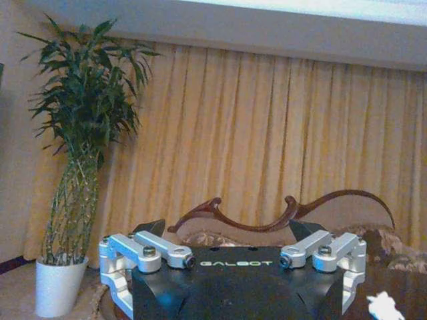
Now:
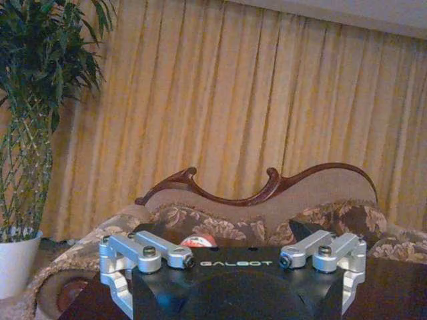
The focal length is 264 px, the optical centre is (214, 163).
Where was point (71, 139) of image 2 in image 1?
[111, 176]
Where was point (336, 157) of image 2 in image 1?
[351, 184]
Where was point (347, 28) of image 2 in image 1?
[352, 67]
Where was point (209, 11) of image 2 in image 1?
[227, 61]
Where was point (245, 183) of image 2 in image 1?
[266, 211]
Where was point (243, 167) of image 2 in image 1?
[264, 196]
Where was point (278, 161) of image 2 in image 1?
[296, 190]
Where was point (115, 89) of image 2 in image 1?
[148, 131]
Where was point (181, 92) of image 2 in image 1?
[205, 131]
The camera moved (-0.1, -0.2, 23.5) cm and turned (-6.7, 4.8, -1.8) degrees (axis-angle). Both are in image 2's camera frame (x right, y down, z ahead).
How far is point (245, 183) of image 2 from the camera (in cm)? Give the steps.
Match in image 1: (266, 211)
Lens distortion: small
Without the rotation = (266, 211) rotated by (6.7, -4.8, 1.8) degrees = (242, 180)
Shift in x = 242 − 245 = -3 px, too small to triangulate
Estimated depth ≈ 232.3 cm
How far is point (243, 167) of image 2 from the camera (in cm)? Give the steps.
Match in image 1: (264, 196)
Lens distortion: small
Without the rotation = (264, 196) rotated by (6.7, -4.8, 1.8) degrees = (241, 166)
Shift in x = 241 − 243 = -2 px, too small to triangulate
Estimated depth ≈ 233.0 cm
